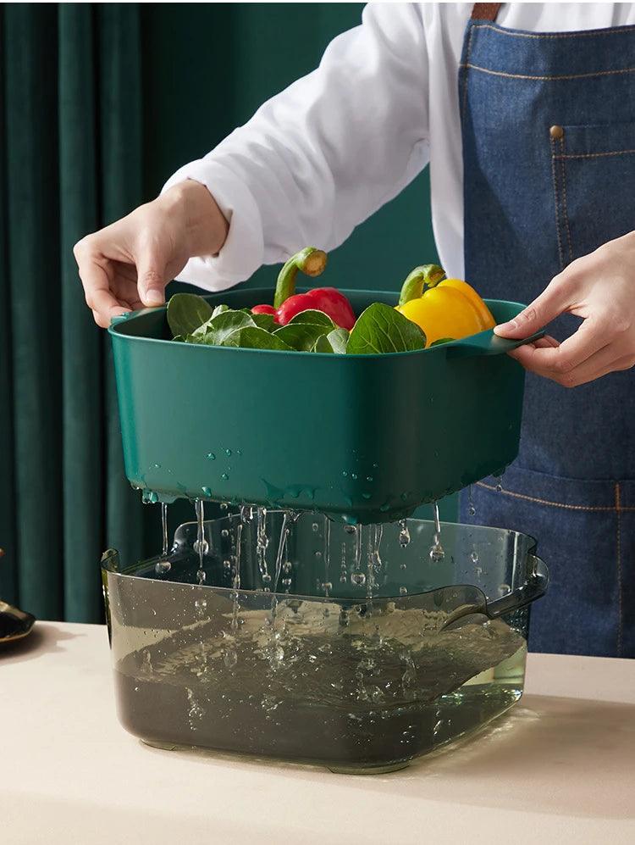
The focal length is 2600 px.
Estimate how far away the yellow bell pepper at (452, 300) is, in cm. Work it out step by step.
Edge pixels: (414, 268), (472, 336)
Physical span ≈ 5.8 cm
Span in the image = √((472 − 414)² + (336 − 268)²) = 89 px
Depth = focal length × physical span ÷ span in the image = 2600 × 5.8 ÷ 89 = 169.4 cm
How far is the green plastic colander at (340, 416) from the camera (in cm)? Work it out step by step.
Edge pixels: (116, 397), (521, 426)
Physical span ≈ 25.2 cm
Span in the image = √((521 − 116)² + (426 − 397)²) = 406 px
Depth = focal length × physical span ÷ span in the image = 2600 × 25.2 ÷ 406 = 161.4 cm
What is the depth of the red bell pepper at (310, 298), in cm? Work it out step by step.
Edge pixels: (251, 311), (353, 311)
Physical span ≈ 6.9 cm
Span in the image = 353 − 251 = 102 px
Depth = focal length × physical span ÷ span in the image = 2600 × 6.9 ÷ 102 = 175.9 cm
